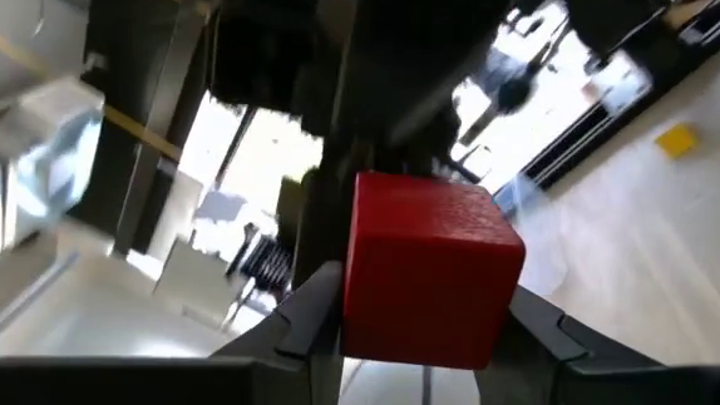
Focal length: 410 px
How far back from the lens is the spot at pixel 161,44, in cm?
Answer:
332.9 centimetres
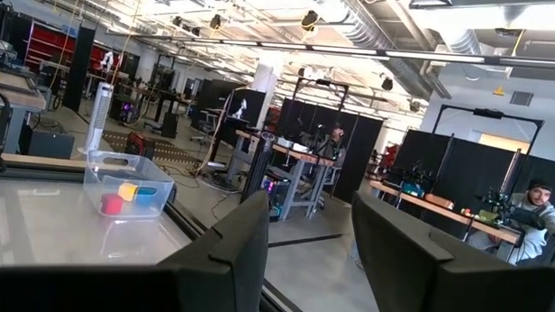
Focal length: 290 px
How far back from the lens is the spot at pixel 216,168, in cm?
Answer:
450.0 centimetres
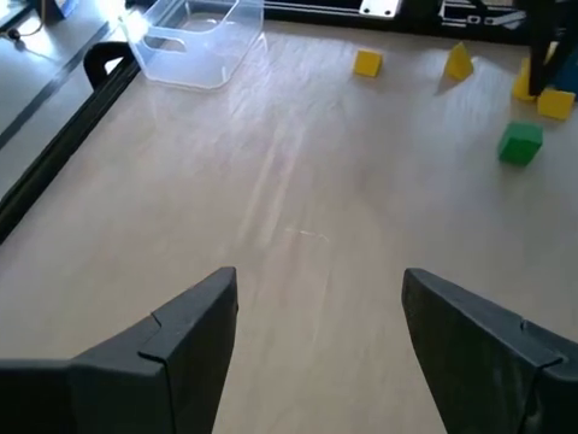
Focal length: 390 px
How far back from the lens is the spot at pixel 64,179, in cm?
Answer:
41.6 centimetres
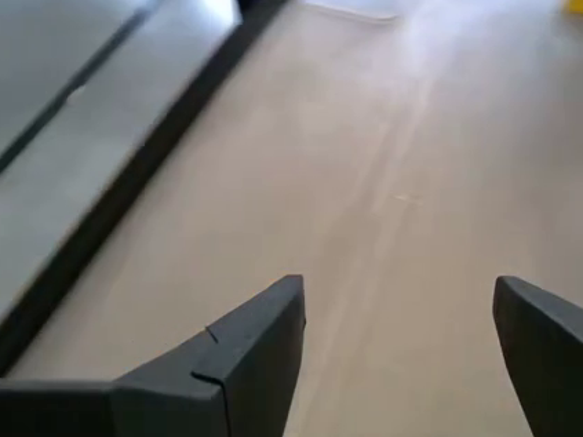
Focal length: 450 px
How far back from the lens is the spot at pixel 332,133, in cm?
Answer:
39.1 centimetres
